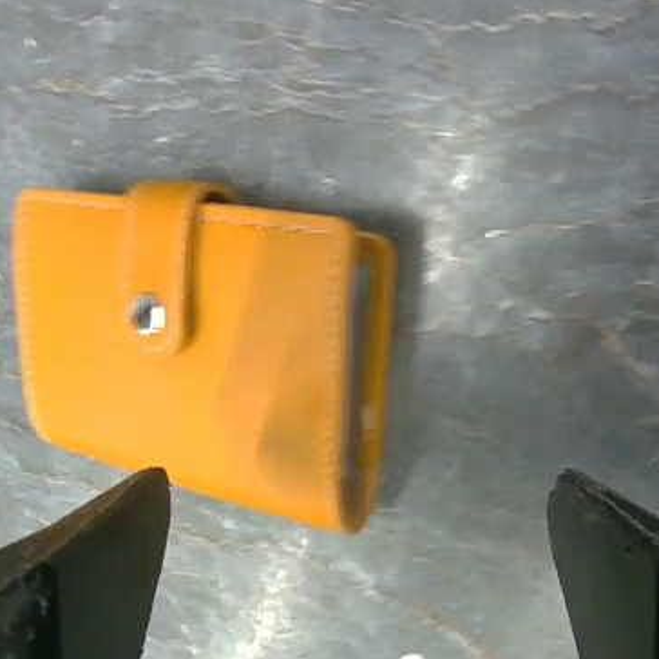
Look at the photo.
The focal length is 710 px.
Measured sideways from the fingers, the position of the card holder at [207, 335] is 0.035 metres left.
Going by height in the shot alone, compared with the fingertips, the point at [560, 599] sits lower.
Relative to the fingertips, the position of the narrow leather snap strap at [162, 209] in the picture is higher.
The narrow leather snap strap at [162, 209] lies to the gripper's left.
